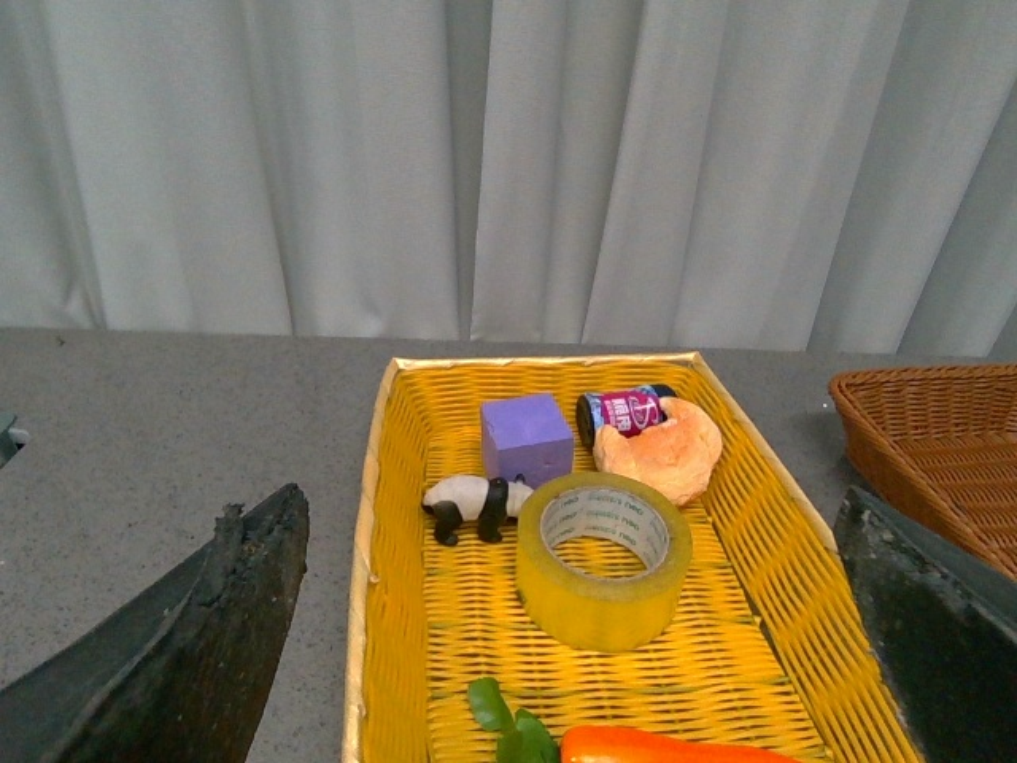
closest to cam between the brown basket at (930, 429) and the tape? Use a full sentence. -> Between the brown basket at (930, 429) and the tape, the one closer to the camera is the tape.
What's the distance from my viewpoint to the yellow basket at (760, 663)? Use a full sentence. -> By my estimate, the yellow basket at (760, 663) is 37.9cm from the camera.
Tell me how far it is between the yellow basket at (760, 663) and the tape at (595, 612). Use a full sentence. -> Measured in 3D, the distance from the yellow basket at (760, 663) to the tape at (595, 612) is 10.9cm.
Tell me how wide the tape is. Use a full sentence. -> The span of the tape from edge to edge is 10.0cm.
